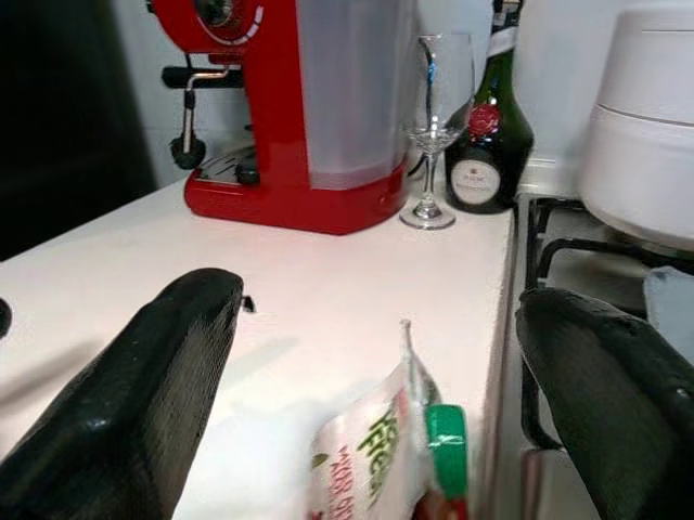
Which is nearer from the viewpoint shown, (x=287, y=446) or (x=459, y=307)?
(x=287, y=446)

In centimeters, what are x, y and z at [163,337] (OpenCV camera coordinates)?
(-2.8, 1.2, 6.7)

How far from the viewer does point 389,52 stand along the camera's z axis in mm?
424

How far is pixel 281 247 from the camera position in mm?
460

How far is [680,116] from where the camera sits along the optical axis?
30.6 cm

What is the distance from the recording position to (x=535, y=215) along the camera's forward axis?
1.578 ft

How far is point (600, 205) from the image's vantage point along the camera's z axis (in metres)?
0.37

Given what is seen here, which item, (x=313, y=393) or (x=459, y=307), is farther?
(x=459, y=307)

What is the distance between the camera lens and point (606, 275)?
13.75 inches

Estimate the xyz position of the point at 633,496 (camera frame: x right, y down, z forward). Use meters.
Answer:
(0.044, 0.037, 0.067)

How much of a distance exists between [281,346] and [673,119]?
1.059 feet

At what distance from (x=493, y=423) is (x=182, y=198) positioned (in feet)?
1.60

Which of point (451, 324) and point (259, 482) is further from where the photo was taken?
point (451, 324)

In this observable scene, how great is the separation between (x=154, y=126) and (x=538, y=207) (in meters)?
0.65

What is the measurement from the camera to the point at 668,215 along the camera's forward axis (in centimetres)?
32.7

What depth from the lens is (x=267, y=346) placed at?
31.5cm

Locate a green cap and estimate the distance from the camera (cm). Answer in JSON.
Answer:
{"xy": [447, 444], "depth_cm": 13.0}

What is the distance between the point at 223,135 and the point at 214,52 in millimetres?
315
